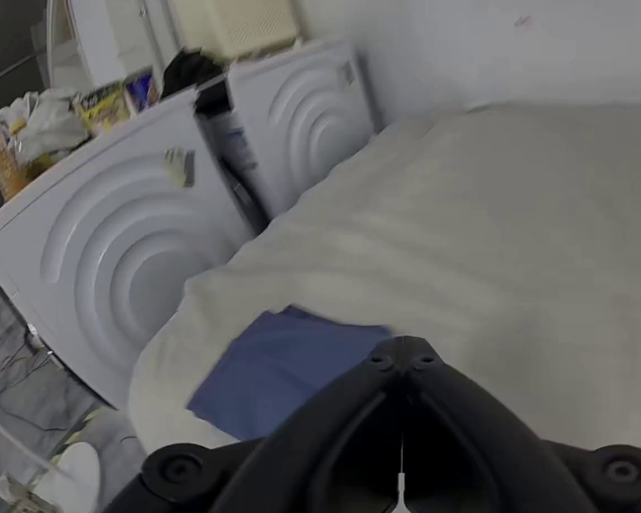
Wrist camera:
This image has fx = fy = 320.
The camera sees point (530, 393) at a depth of 9 inches.
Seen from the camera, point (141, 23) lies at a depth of 44 inches.
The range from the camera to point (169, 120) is 23 inches.
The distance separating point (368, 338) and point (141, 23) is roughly 66 inches.
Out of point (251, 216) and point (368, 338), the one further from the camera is point (251, 216).
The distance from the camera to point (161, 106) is 22 inches.
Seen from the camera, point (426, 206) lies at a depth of 20 inches.
